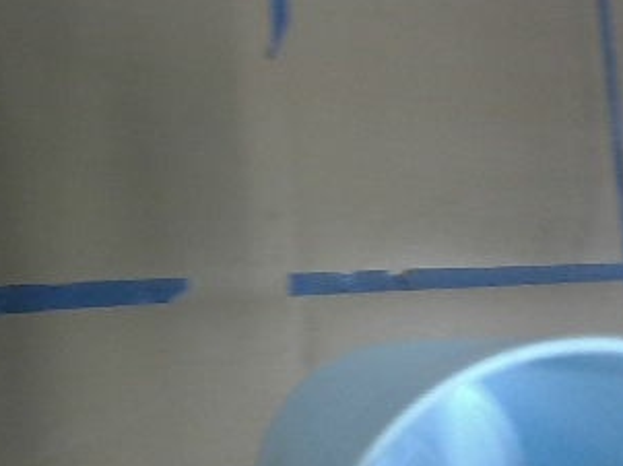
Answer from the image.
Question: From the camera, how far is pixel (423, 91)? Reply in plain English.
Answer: The distance from the camera to pixel (423, 91) is 0.495 m.

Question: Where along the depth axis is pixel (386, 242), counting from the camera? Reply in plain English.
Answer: The depth of pixel (386, 242) is 0.473 m.

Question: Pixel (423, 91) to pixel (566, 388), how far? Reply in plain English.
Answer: A straight line from pixel (423, 91) to pixel (566, 388) would be 0.318 m long.

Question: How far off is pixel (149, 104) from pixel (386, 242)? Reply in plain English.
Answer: The actual distance between pixel (386, 242) and pixel (149, 104) is close to 0.147 m.

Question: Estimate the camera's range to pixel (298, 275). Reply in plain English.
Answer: Pixel (298, 275) appears at a camera distance of 0.434 m.

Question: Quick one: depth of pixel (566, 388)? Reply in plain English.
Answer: The range from the camera to pixel (566, 388) is 0.194 m.

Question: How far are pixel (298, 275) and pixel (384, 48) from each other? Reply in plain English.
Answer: In the real scene, pixel (298, 275) and pixel (384, 48) are separated by 0.125 m, point to point.

